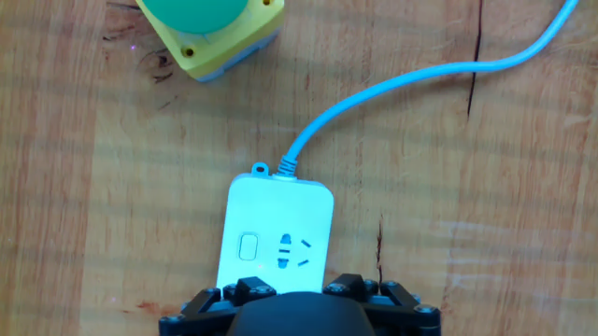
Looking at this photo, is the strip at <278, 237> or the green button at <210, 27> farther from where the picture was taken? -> The strip is further.
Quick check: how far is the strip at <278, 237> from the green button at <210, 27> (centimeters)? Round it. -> 14 cm
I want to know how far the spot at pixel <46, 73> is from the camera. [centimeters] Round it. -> The depth is 29 cm.
